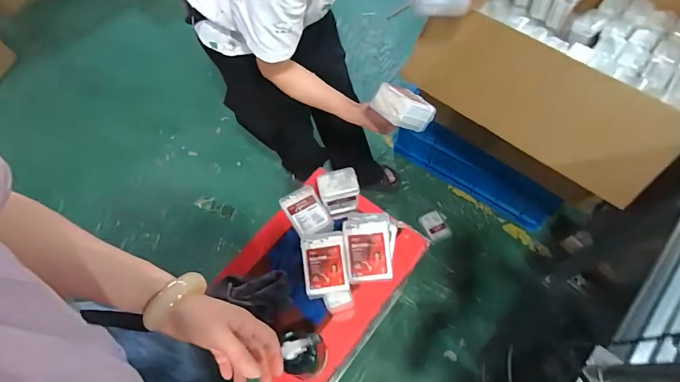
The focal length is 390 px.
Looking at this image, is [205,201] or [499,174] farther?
[205,201]

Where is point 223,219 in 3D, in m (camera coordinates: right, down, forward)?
(-0.429, 0.103, 1.423)

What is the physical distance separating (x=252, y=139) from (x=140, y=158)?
479mm

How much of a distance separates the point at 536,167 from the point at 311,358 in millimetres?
771

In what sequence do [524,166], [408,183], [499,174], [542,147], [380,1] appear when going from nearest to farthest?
1. [542,147]
2. [524,166]
3. [499,174]
4. [408,183]
5. [380,1]

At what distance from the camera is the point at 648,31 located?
3.200ft

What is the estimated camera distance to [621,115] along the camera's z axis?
0.768 metres

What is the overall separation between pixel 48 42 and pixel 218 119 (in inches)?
45.85

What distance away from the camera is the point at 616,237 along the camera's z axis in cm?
116.0

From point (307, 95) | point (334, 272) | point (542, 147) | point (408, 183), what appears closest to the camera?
point (334, 272)

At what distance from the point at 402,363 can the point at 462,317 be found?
0.240m

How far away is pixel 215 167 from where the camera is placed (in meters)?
1.529

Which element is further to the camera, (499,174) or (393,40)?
(393,40)

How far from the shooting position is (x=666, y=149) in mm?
730

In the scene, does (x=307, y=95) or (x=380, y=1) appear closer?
(x=307, y=95)

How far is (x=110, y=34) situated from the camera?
1.945m

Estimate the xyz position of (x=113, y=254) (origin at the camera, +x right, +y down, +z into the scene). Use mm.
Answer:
(-229, 64, 391)

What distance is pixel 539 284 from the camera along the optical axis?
123.0 cm

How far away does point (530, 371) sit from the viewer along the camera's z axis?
44.53 inches

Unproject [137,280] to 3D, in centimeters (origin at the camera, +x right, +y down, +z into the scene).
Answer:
(-20.4, 9.1, 39.1)

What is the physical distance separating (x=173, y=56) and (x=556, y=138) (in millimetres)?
1581

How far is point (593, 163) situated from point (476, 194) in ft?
2.013

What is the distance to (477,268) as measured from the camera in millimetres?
1289
